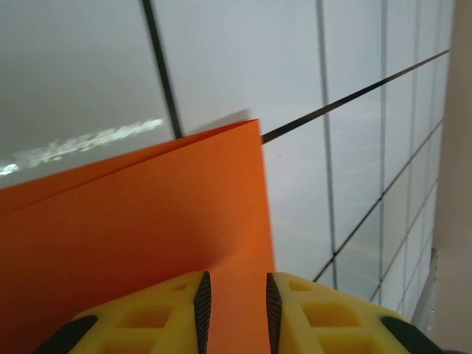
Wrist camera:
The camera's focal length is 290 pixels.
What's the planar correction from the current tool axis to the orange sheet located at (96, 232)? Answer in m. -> left 0.036m and up 0.028m
